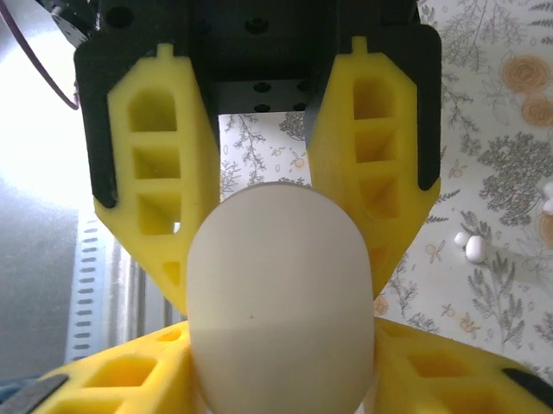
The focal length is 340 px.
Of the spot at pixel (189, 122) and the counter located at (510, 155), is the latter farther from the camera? yes
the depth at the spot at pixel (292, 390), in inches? 2.6 in
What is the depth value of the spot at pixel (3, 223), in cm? 40.7 cm
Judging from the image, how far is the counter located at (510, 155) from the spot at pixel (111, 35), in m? 0.324 m
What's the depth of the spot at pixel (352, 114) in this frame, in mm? 80 mm
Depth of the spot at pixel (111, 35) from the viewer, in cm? 7.4 cm
